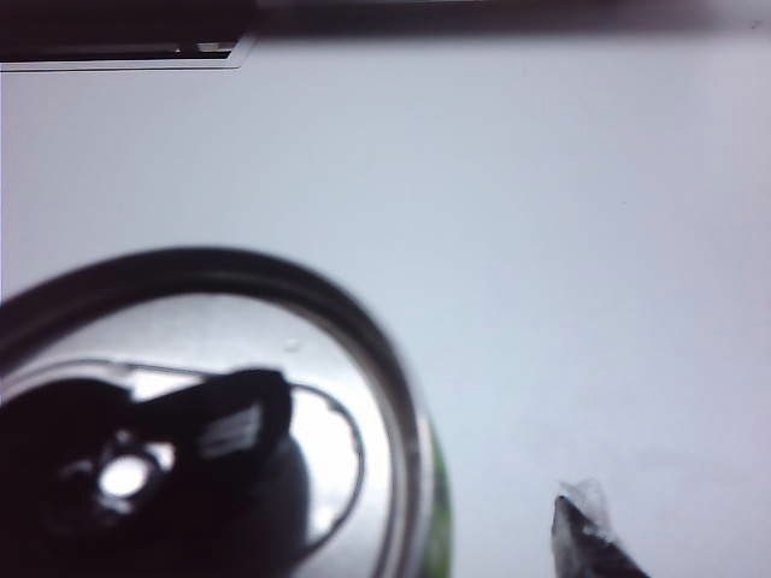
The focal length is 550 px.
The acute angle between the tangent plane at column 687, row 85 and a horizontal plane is 0 degrees.
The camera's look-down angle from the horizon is 47 degrees.
